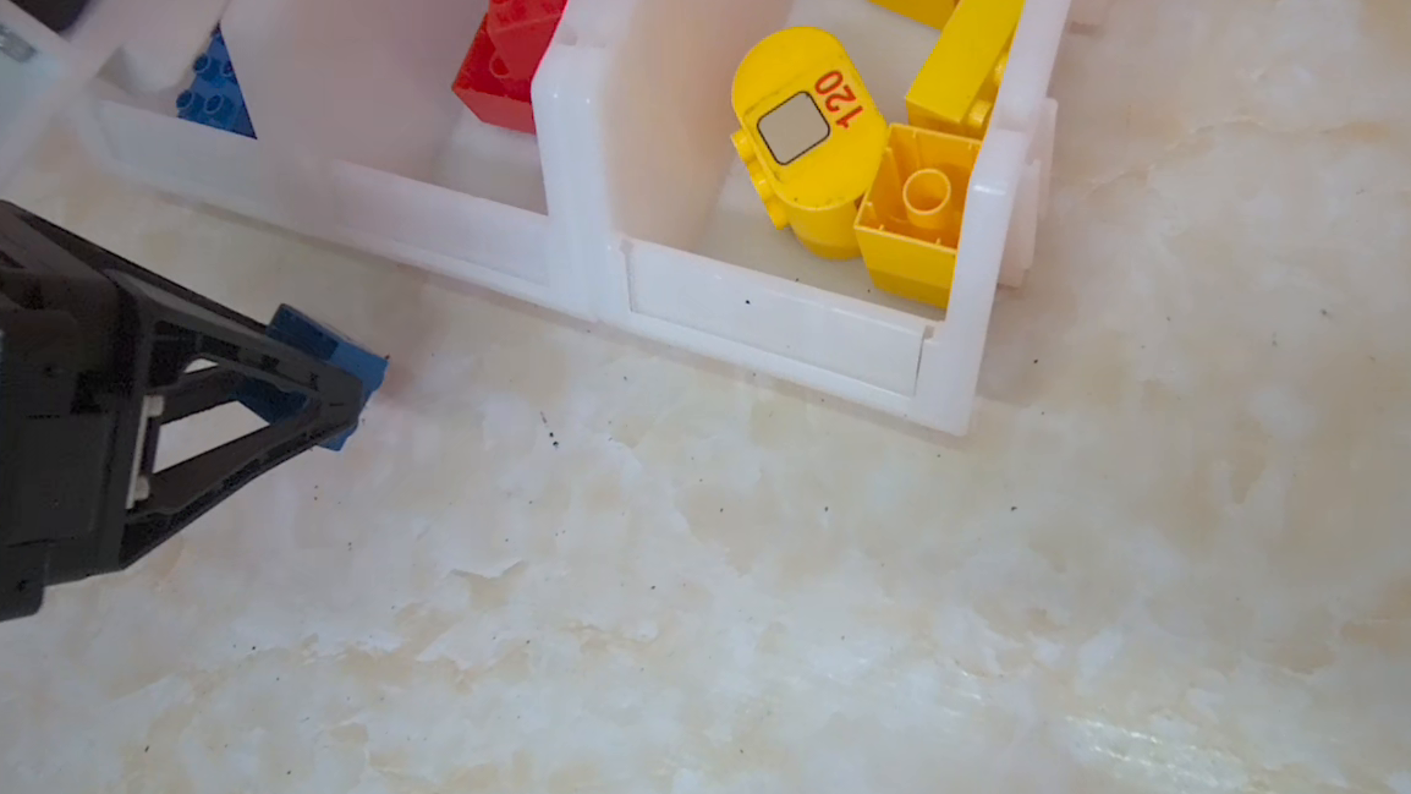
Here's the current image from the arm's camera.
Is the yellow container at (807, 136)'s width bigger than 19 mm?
yep

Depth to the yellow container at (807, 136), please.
approximately 248 mm

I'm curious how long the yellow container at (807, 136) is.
approximately 65 mm

